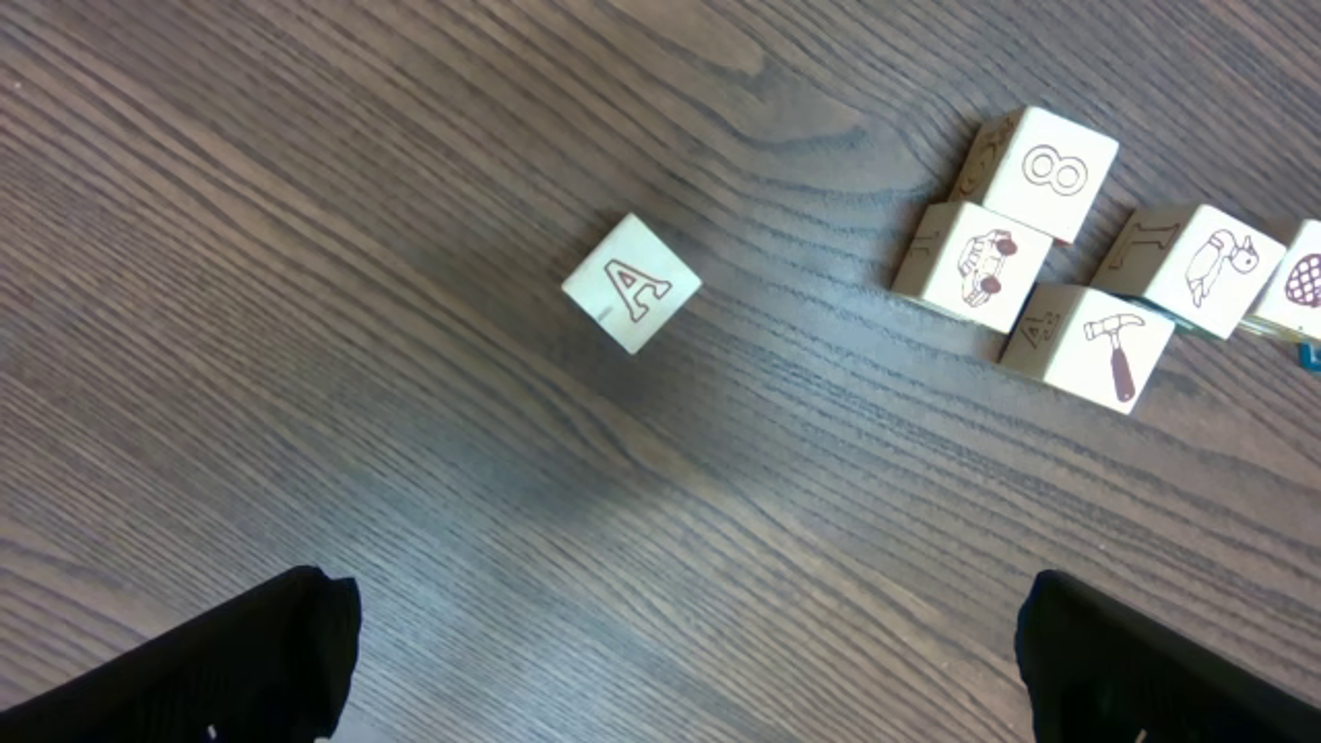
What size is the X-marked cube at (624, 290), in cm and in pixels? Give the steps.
Physical span ≈ 2.9 cm
Edges: (596, 319), (668, 247)
Apparent span = sqrt((668 - 596)^2 + (319 - 247)^2) = 102 px
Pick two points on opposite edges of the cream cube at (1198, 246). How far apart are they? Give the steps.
Physical span ≈ 3.2 cm
Edges: (1166, 311), (1217, 209)
Apparent span = sqrt((1217 - 1166)^2 + (311 - 209)^2) = 114 px
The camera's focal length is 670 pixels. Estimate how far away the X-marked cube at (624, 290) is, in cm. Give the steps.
Depth = focal length * physical span / apparent span = 670 * 2.9 / 102 = 19.0 cm
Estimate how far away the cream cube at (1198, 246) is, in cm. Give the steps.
Depth = focal length * physical span / apparent span = 670 * 3.2 / 114 = 18.8 cm
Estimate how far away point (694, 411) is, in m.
0.23
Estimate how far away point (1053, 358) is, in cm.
19.9
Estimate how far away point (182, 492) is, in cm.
23.7
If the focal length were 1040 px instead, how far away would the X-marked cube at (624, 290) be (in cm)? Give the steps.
Depth = focal length * physical span / apparent span = 1040 * 2.9 / 102 = 29.6 cm
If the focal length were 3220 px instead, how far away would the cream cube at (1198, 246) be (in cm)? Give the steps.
Depth = focal length * physical span / apparent span = 3220 * 3.2 / 114 = 90.4 cm
